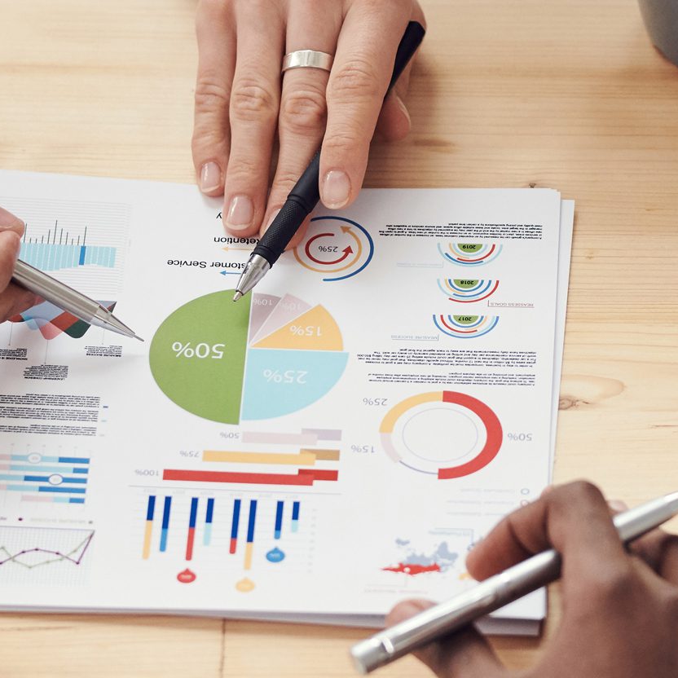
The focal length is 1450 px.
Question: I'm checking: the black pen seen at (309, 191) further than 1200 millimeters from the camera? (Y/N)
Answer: N

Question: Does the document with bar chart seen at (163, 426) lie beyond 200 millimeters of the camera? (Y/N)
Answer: Y

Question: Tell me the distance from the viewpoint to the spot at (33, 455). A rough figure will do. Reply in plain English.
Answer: Depth: 475 millimeters.

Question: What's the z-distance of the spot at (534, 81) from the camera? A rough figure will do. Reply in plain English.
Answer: It's about 553 millimeters away.

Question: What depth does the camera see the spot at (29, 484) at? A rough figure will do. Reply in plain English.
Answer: Looks like 469 millimeters.

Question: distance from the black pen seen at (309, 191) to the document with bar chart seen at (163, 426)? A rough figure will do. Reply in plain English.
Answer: About 102 millimeters, straight-line.

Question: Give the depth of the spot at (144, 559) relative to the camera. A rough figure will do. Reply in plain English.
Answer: Roughly 452 millimeters from the viewpoint.

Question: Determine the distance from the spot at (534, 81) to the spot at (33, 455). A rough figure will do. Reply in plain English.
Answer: They're about 240 millimeters apart.

